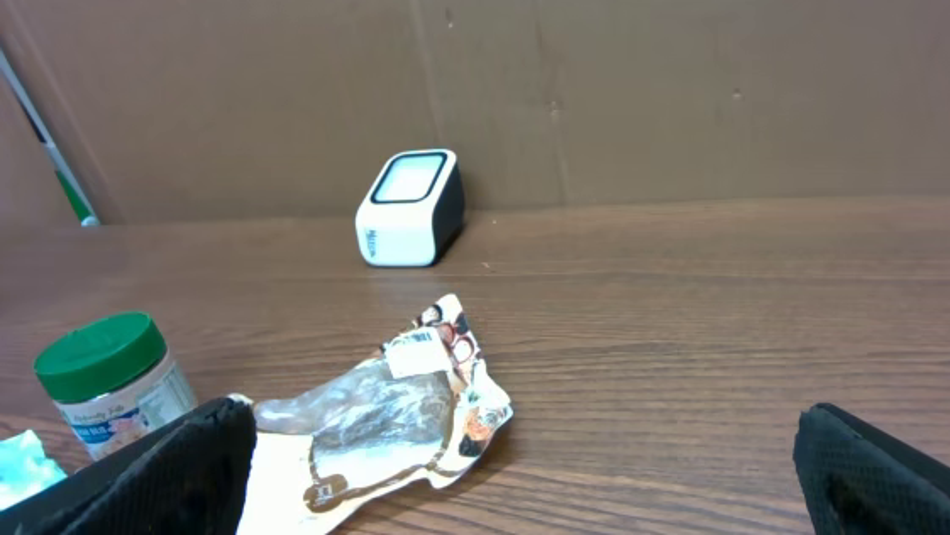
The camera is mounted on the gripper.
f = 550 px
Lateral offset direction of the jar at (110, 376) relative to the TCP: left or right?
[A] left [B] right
A
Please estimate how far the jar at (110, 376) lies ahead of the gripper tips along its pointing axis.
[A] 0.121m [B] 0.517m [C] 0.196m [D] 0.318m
C
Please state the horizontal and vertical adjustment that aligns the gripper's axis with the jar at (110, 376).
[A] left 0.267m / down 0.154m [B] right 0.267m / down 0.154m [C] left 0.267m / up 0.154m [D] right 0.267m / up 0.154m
A
